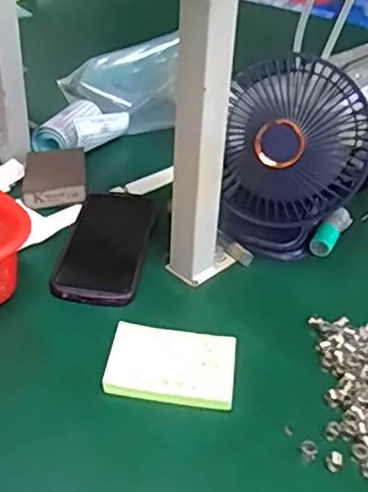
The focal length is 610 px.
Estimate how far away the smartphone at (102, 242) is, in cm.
61.2
